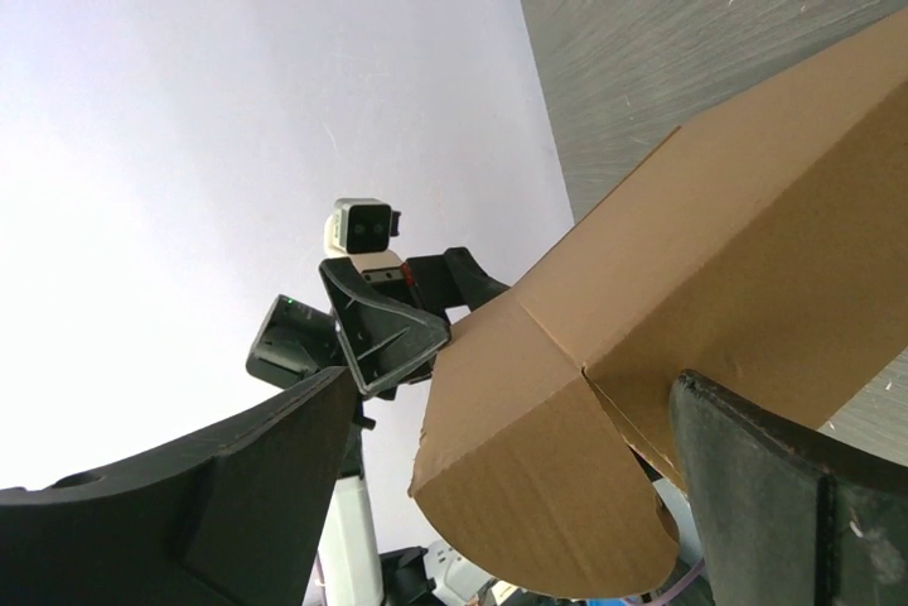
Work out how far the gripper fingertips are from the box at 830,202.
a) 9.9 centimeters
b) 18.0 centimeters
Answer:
a)
